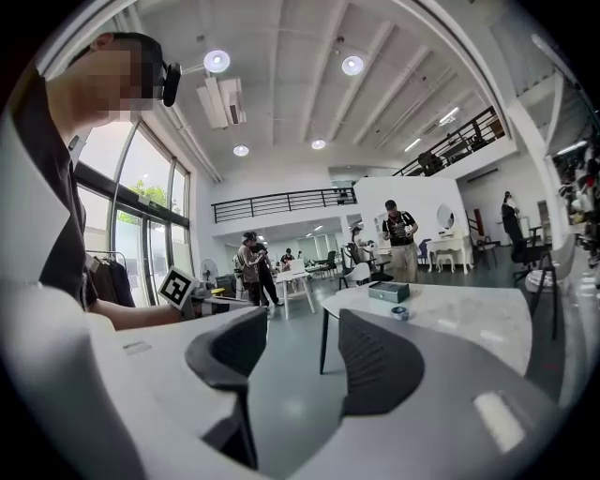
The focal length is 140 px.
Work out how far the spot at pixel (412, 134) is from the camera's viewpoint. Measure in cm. It's 564.4 cm away.
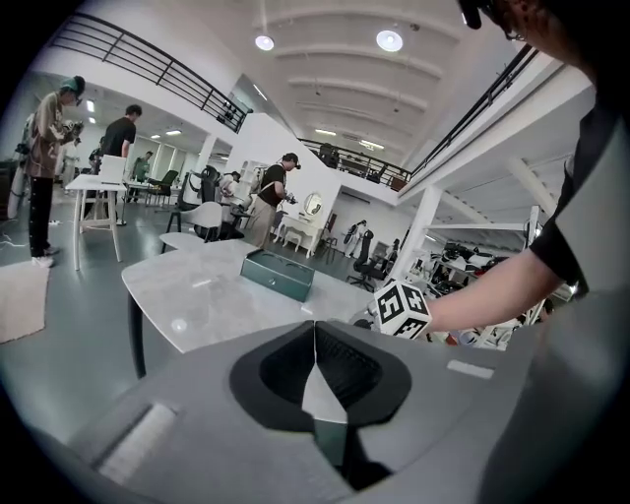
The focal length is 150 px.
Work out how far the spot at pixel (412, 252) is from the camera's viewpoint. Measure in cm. It's 255.3 cm away.
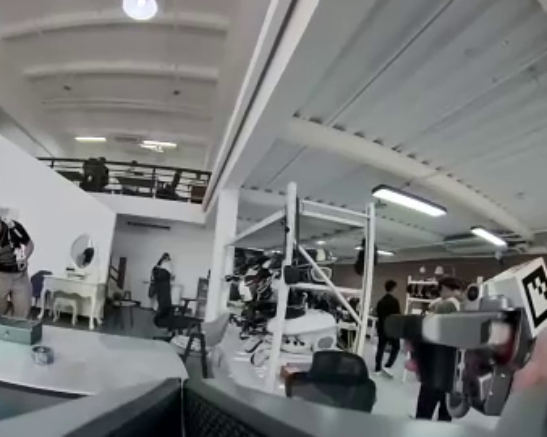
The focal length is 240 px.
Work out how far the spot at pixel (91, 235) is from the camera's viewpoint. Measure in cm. It's 363.2 cm away.
